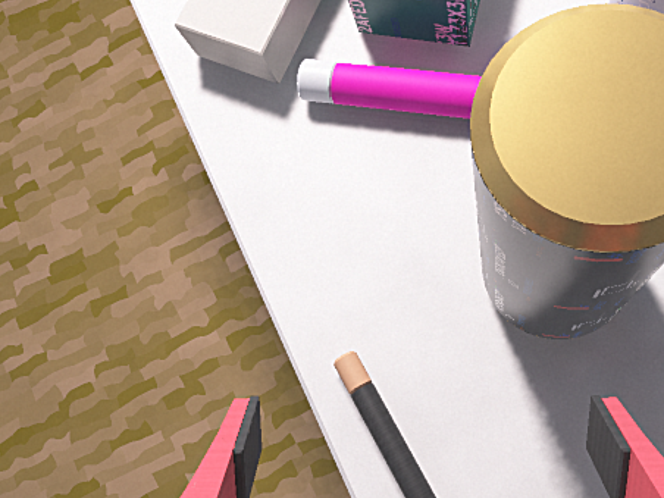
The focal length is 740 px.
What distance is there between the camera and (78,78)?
1206 millimetres

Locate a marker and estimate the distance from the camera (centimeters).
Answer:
(387, 88), 28.1 centimeters

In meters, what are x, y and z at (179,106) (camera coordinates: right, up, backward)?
(-0.064, 0.060, -0.317)

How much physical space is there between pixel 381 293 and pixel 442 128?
0.229ft

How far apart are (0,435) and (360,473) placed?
96.4 cm

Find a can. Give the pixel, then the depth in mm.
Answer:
(597,160), 137 mm

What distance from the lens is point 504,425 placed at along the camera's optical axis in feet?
0.84

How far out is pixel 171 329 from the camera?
3.491 ft

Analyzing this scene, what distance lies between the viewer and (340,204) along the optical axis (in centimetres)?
29.0

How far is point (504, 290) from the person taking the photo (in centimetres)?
21.5

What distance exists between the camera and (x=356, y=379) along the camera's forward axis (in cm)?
26.2

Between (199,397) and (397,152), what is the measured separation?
80.6cm

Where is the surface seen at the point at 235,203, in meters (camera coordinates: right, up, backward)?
(-0.038, 0.018, -0.300)

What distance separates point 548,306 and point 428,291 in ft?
0.26

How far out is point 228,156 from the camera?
0.31 m

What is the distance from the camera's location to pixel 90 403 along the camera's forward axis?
1.06 meters
